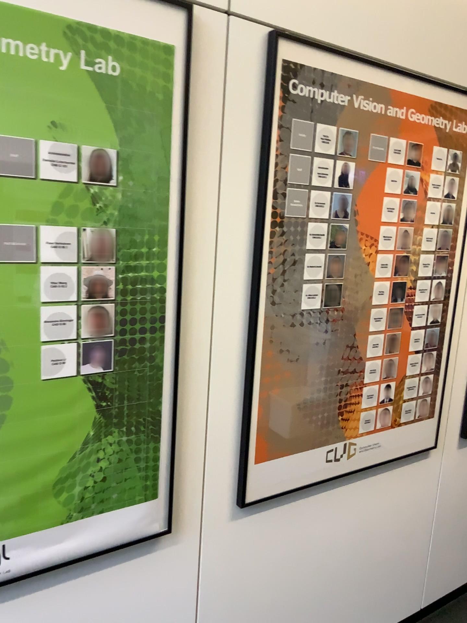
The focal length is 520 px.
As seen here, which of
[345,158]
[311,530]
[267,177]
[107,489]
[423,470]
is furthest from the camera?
[423,470]

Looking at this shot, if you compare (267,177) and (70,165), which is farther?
(267,177)

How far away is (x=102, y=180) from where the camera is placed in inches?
44.0

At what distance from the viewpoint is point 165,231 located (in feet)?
4.00

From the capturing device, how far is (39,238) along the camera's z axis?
107 centimetres

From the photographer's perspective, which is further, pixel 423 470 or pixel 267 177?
pixel 423 470

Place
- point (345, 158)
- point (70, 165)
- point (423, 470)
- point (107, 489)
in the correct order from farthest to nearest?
point (423, 470), point (345, 158), point (107, 489), point (70, 165)

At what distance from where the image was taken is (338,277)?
5.13ft

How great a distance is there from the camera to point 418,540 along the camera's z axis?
83.4 inches

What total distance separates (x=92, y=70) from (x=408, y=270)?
3.84ft

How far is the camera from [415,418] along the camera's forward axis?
75.9 inches

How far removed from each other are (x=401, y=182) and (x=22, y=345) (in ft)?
4.02

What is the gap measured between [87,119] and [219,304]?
552mm

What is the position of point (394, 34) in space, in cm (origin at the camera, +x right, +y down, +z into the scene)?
(49, -81, 155)

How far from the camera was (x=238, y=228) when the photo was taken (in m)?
1.36

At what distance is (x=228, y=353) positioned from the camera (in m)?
1.41

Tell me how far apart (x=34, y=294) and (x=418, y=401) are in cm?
144

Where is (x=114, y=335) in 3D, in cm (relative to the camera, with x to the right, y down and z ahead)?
(-27, 7, 120)

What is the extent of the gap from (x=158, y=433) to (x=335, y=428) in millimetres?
654

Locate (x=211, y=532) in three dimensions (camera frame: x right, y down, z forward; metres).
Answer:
(-0.06, 0.66, 1.49)

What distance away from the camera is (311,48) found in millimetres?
1379

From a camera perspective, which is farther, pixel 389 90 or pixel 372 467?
pixel 372 467

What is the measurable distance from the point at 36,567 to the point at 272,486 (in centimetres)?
69
